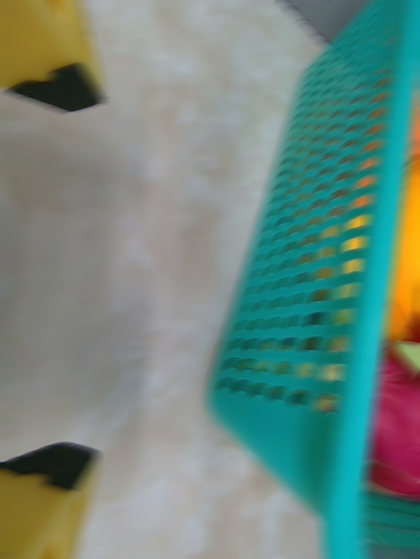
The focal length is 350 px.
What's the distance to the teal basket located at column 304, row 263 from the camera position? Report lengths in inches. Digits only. 6.7
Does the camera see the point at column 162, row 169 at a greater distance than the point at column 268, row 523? no
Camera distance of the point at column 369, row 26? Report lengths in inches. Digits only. 8.0
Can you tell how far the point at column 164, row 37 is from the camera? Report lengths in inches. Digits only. 7.8
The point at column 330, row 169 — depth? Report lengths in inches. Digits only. 7.1
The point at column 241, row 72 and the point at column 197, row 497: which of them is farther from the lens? point at column 241, row 72
